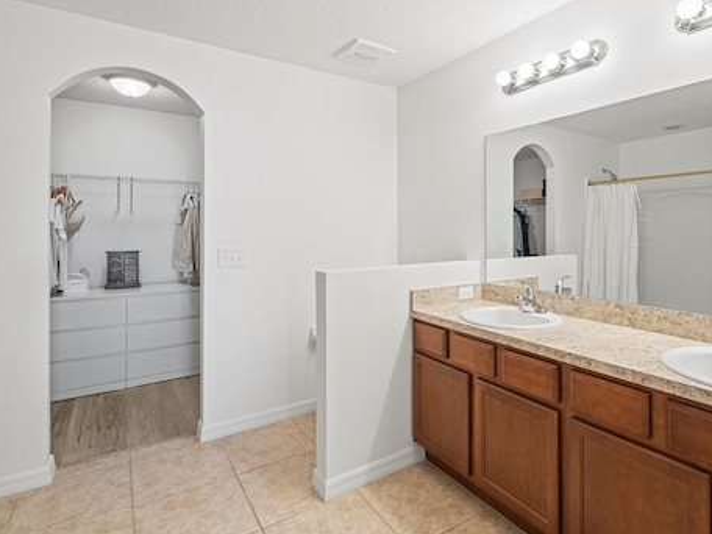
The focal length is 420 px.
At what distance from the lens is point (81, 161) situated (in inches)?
153

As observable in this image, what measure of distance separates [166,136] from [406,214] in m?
2.54

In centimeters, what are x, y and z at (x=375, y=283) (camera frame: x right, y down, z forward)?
(11, 8, 223)

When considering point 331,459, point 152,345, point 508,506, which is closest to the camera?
point 508,506

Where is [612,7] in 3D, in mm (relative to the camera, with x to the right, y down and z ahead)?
(1200, -1215, 1788)

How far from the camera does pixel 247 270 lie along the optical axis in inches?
113

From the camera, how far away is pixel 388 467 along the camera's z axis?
2354 millimetres

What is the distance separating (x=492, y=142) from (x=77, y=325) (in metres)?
3.36

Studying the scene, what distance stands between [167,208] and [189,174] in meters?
0.39

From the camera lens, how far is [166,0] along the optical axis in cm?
212

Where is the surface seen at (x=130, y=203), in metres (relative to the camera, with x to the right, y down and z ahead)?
(-2.07, -0.61, 4.10)

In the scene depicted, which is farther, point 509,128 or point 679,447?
point 509,128

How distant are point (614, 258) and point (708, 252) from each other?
39 centimetres

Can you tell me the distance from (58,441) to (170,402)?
0.72 meters

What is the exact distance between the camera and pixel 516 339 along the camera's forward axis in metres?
1.72

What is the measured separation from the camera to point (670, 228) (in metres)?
1.74

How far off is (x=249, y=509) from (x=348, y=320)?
974 millimetres

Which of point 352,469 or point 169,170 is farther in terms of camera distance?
point 169,170

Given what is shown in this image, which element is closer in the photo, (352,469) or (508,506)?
(508,506)

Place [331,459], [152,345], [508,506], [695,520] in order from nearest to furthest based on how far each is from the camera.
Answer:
[695,520] < [508,506] < [331,459] < [152,345]

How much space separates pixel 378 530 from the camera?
6.34 feet

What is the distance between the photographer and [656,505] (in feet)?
4.20

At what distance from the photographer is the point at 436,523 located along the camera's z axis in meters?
1.95
